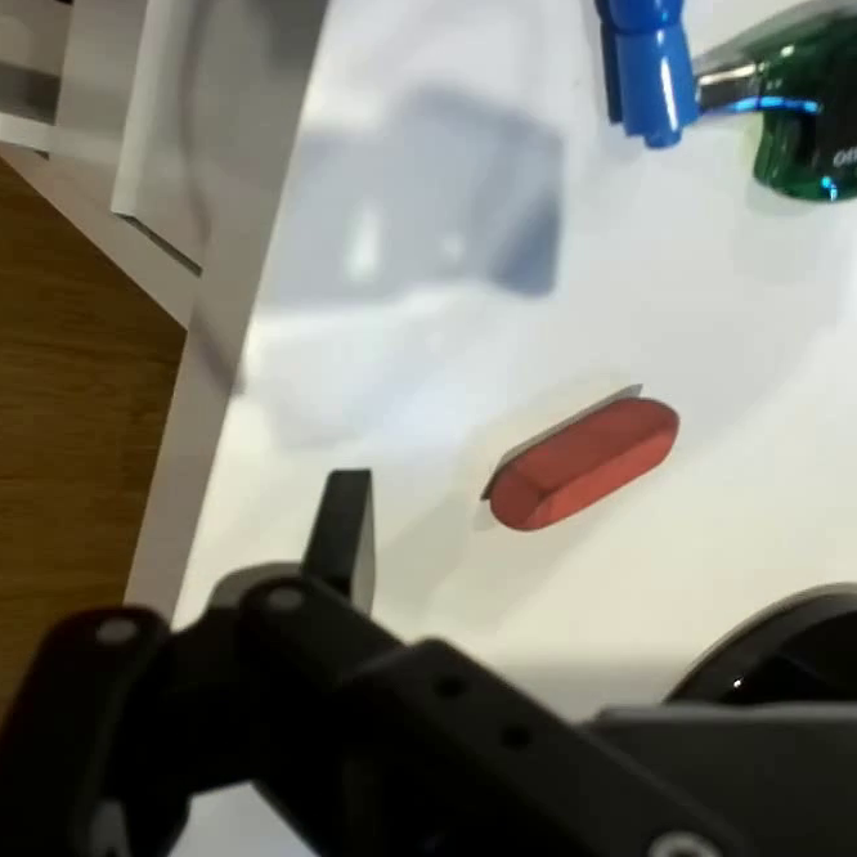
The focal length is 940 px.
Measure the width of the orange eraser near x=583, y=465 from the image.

2.4 cm.

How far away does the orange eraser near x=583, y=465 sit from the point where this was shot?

25.6 cm.

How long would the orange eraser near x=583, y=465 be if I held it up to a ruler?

6.2 cm.

